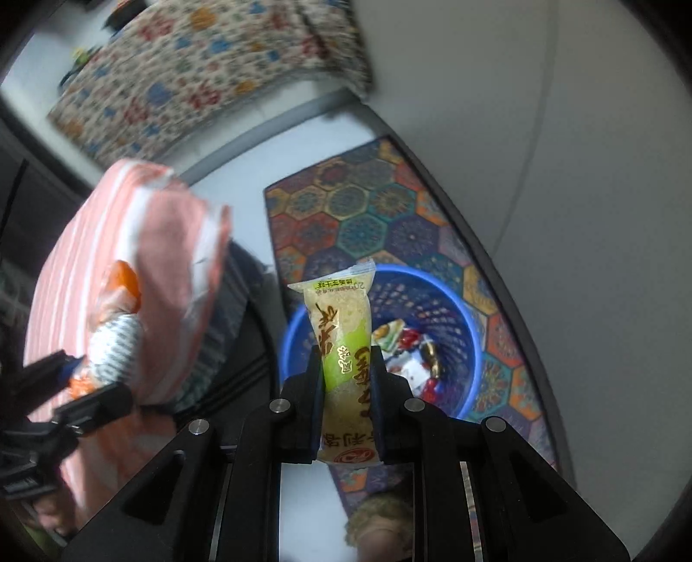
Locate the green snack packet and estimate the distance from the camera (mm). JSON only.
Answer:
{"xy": [344, 363], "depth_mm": 105}

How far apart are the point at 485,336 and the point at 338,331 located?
50.9 centimetres

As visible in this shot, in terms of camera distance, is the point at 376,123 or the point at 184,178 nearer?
the point at 376,123

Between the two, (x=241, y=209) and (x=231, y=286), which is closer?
(x=231, y=286)

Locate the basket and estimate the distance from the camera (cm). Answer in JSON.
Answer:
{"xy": [469, 329], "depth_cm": 29.5}

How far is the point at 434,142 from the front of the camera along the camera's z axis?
469mm

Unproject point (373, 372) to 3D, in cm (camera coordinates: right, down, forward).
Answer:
(1.2, 3.4, 10.1)

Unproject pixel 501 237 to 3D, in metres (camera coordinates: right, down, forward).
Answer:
(0.269, -0.082, 0.395)

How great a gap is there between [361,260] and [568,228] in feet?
1.610

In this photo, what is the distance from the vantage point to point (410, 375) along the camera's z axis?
45.8 cm

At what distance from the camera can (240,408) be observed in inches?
22.38

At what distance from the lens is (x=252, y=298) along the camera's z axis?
2.255ft

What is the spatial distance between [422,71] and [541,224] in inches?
12.78

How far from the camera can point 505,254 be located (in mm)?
401

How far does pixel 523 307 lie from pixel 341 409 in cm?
43.9

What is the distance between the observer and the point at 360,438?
9.7 centimetres

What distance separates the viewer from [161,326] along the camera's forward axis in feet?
0.744

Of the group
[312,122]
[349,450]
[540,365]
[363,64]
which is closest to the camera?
[349,450]

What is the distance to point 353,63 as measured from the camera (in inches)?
21.01
